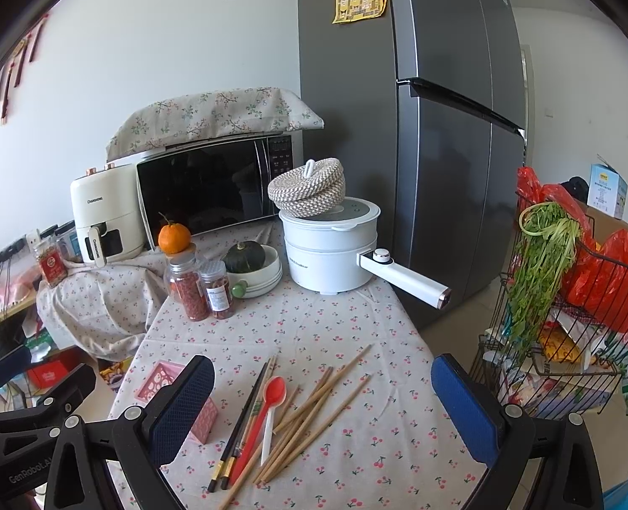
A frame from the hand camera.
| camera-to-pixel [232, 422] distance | 31.5 centimetres. |
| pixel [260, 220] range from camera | 82.8 centimetres. |
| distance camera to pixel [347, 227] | 50.1 centimetres. |
